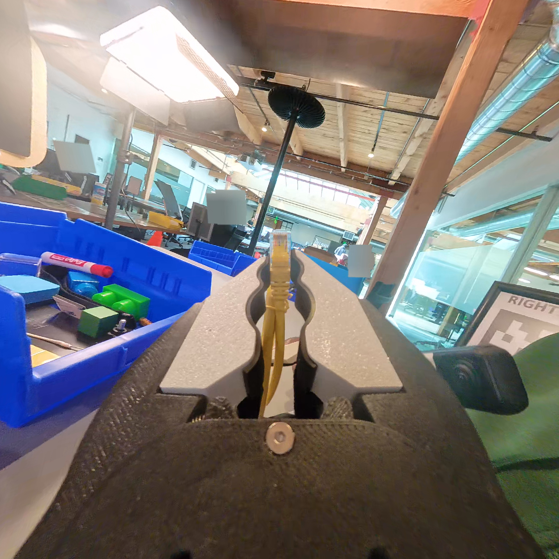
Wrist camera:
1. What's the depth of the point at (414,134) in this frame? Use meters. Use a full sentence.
The distance from the camera to the point at (414,134) is 3.56 metres.
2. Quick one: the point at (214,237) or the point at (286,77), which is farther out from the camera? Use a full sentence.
Seen from the camera, of the point at (286,77) and the point at (214,237) the further one is the point at (286,77).
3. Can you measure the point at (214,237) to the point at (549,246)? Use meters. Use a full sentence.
Measured in 3D, the distance from the point at (214,237) to the point at (549,246) is 4.25 metres.
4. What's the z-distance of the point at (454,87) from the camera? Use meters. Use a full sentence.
The camera sees the point at (454,87) at a depth of 1.59 metres.
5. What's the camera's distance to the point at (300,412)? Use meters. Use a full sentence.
The camera is separated from the point at (300,412) by 0.22 metres.
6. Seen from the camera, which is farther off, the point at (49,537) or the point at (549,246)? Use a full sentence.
Out of the point at (49,537) and the point at (549,246), the one further from the camera is the point at (549,246).
